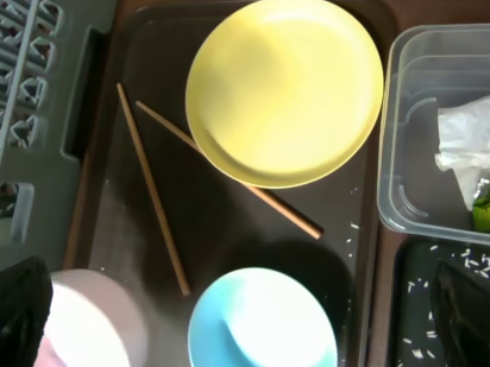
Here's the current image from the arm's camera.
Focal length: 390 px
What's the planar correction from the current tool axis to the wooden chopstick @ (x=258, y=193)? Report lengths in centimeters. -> 2.0 centimeters right; 11.4 centimeters down
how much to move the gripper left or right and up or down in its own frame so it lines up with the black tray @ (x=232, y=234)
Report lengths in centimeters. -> 0.5 centimeters left; 15.3 centimeters down
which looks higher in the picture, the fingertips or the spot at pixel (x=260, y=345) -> the fingertips
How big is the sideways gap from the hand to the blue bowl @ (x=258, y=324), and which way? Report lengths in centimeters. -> 1.9 centimeters right
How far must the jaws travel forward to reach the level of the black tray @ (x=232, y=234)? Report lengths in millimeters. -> 229 millimeters
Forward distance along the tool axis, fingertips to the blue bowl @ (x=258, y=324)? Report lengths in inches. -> 6.9 inches
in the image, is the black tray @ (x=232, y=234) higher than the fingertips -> yes
